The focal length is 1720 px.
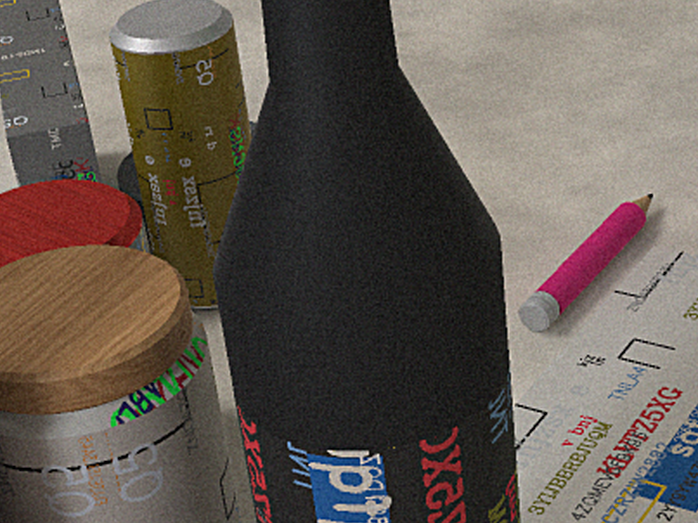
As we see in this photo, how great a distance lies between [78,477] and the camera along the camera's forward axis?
51.2 centimetres

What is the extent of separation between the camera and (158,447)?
51.8cm

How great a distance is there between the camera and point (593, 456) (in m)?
0.665

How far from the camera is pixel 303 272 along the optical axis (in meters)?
0.419

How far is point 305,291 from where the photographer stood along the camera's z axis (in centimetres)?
42.0

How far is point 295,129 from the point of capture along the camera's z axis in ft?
1.363

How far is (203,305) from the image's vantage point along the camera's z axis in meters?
0.782
